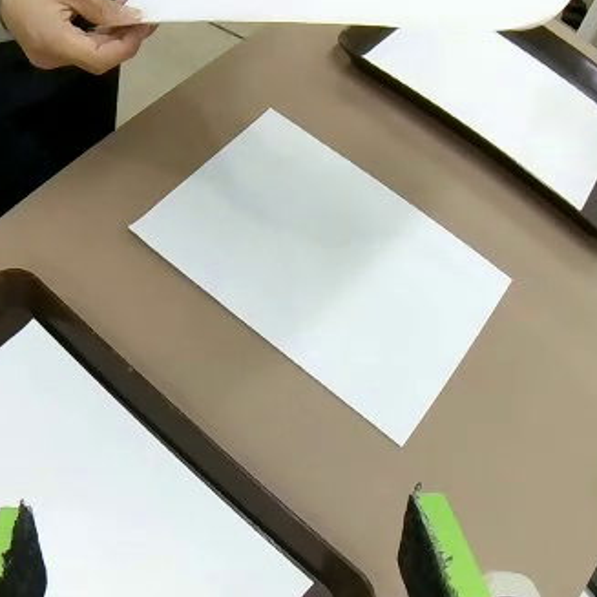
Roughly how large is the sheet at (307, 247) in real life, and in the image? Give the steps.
Actual size ≈ 29.2 cm
Endpoints: (204, 167), (458, 364)
Size in pixels = sqrt((458 - 204)^2 + (364 - 167)^2) = 321 px
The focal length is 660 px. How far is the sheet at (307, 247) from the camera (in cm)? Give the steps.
Distance from the camera = focal length * actual size / size in pixels = 660 * 29.2 / 321 = 60.0 cm
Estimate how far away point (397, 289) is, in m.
0.57
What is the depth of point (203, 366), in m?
0.52
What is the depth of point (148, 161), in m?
0.61
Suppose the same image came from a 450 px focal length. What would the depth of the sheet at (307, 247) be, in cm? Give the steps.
Distance from the camera = focal length * actual size / size in pixels = 450 * 29.2 / 321 = 40.9 cm
